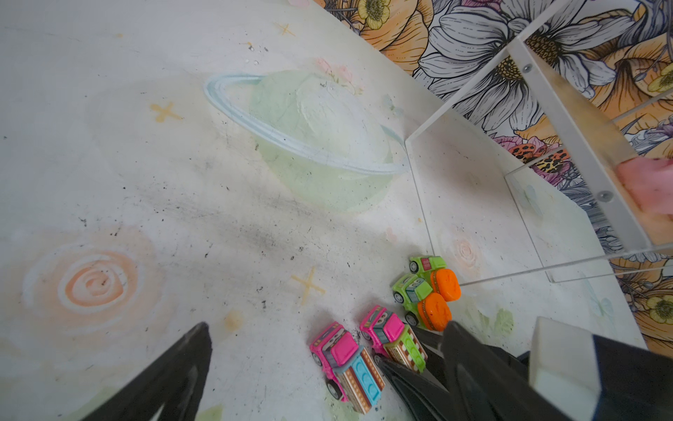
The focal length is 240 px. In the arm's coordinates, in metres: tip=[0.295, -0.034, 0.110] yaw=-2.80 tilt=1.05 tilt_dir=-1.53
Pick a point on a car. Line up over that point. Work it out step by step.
Car: pixel (356, 385)
Spot straight below the gripper: (263, 343)
Gap right in the image ≈ 0.058 m
Gap up in the image ≈ -0.023 m
Image right, in the arm's axes = (cos(yaw), sin(yaw)) = (cos(-2.80), sin(-2.80)) = (-0.942, -0.335)
Image up, in the arm's axes = (-sin(yaw), cos(yaw)) = (0.335, -0.942)
Move = gap right × image right + gap up × image up = 0.058 × (-0.942, -0.335) + (-0.023) × (0.335, -0.942) = (-0.062, 0.002) m
New position = tip + move = (0.295, -0.034) + (-0.062, 0.002) = (0.233, -0.032) m
Distance to move = √((-0.062)² + 0.002²) = 0.062 m
Lined up before moving (within 0.02 m)? 0.062 ≥ 0.02, so no
